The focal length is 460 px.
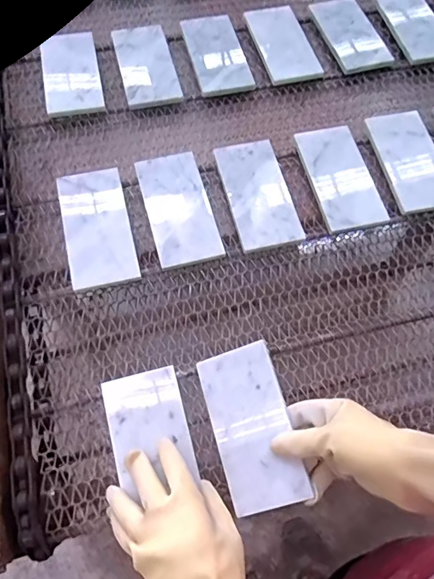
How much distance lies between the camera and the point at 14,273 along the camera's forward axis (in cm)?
53.9

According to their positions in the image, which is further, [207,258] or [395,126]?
[395,126]

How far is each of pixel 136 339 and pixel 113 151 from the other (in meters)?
0.273

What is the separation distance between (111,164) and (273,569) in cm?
96.4

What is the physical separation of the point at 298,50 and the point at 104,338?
539 mm

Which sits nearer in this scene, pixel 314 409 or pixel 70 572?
pixel 314 409

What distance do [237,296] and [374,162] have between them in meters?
0.291

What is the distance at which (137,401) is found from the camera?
47.0 centimetres

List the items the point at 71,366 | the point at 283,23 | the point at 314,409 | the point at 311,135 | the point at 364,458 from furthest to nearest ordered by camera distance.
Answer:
the point at 283,23 → the point at 311,135 → the point at 71,366 → the point at 314,409 → the point at 364,458

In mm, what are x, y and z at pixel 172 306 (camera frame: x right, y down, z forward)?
(-51, 20, 530)

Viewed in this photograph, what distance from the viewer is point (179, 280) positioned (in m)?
0.543

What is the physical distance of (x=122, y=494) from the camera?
0.430 m

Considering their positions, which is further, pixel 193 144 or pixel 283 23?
pixel 283 23

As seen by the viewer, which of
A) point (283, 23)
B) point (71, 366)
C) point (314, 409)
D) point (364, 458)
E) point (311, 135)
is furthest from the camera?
point (283, 23)

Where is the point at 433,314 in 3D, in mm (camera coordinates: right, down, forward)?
(255, 29, 540)

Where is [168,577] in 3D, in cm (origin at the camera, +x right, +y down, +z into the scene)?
(-3.8, 22.8, 36.2)

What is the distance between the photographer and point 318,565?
101.9 cm

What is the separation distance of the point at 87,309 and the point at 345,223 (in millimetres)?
331

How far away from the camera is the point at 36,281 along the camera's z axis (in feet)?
1.776

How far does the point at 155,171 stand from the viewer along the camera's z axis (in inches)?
23.40

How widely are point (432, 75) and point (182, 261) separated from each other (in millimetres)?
548

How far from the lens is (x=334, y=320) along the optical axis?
1.742 ft

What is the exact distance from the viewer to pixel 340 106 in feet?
2.271
